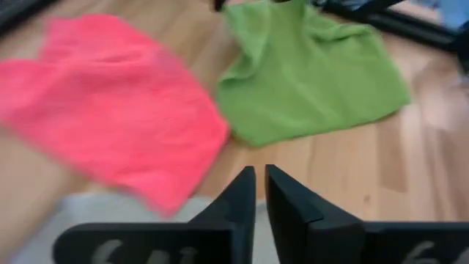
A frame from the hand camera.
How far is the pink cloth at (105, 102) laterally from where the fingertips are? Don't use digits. Seventeen centimetres left
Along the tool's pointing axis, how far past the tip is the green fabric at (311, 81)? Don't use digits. Twenty-nine centimetres
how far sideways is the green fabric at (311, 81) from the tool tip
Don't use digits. Eleven centimetres right
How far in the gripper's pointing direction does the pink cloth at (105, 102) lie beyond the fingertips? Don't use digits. Eighteen centimetres
